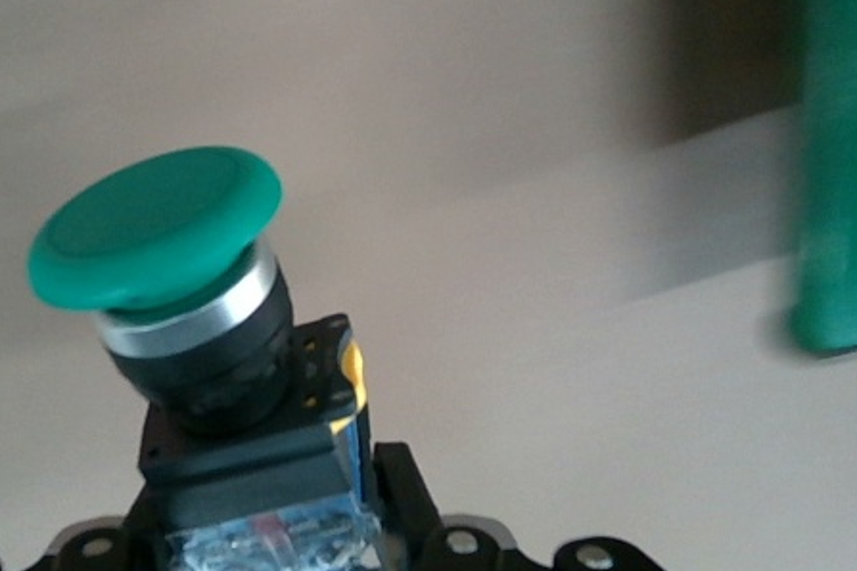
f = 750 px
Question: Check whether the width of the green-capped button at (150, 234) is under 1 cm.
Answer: No.

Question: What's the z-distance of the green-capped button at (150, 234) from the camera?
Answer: Looks like 10.1 cm.

